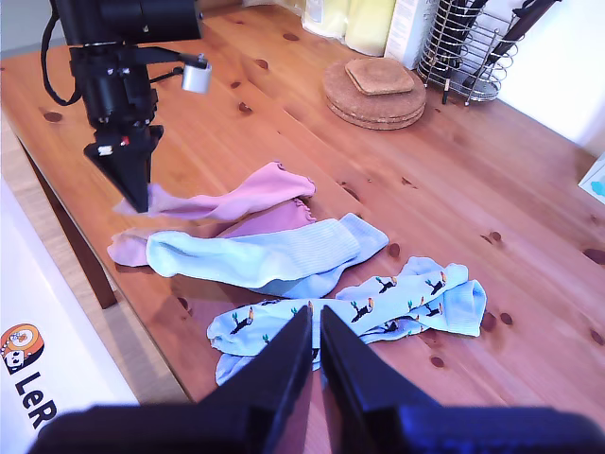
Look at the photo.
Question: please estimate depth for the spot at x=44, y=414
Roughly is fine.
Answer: around 36 centimetres

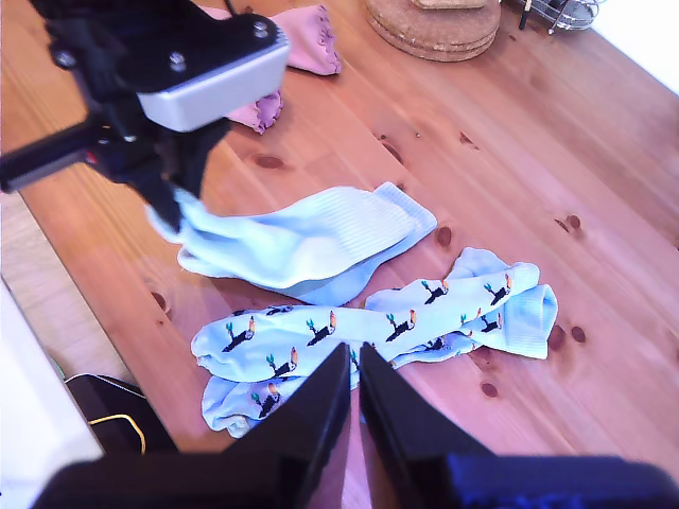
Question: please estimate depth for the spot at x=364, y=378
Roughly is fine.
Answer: around 11 centimetres

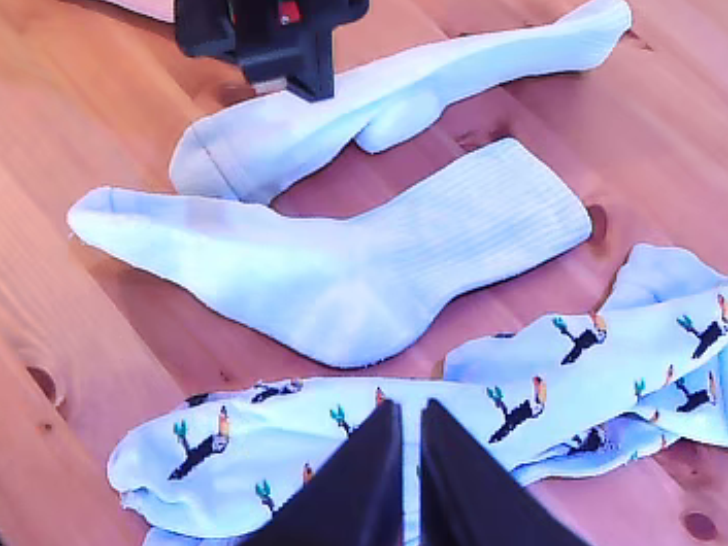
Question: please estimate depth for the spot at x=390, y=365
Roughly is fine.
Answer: around 41 centimetres

